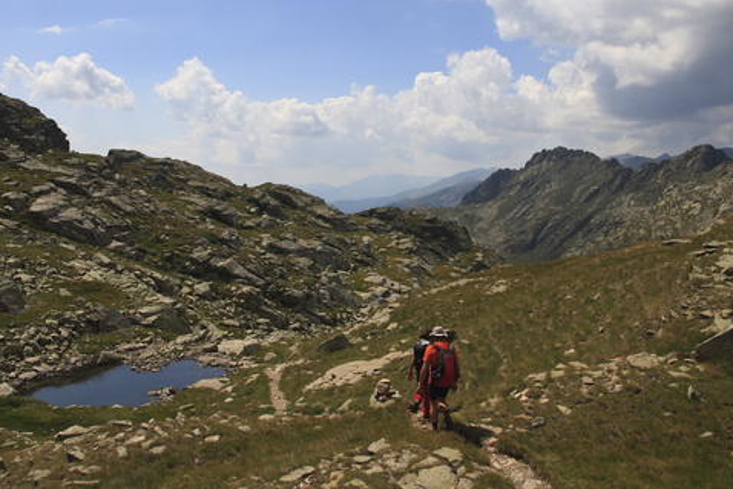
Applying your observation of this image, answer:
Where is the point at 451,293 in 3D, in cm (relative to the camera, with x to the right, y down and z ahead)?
(771, 445, 4692)

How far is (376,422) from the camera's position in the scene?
21071 millimetres

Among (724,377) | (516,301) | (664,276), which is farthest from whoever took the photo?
(516,301)

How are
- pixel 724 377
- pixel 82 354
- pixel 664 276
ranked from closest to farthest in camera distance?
pixel 724 377 < pixel 664 276 < pixel 82 354

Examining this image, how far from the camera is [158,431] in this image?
2161 cm

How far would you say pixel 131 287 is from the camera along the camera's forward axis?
211 feet

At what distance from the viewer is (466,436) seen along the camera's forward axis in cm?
1781

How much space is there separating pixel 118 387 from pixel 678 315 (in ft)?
135

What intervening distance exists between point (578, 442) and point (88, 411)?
3009 centimetres

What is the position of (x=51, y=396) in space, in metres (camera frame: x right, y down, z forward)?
(-24.56, 11.79, 39.81)

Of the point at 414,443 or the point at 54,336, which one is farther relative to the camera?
the point at 54,336

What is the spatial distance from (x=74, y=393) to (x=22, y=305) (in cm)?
1542

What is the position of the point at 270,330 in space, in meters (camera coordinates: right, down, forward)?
(-12.82, 11.39, 68.19)

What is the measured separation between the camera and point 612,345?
25.5 m

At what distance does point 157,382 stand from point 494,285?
30.7 metres

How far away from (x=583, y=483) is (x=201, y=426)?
15389 millimetres

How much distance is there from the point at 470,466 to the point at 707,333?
14.5 meters

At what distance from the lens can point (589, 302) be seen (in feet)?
103

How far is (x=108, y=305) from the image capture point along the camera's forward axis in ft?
187

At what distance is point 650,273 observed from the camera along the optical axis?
3172cm

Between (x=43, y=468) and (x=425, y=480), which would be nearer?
(x=425, y=480)

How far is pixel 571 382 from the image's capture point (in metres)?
22.0
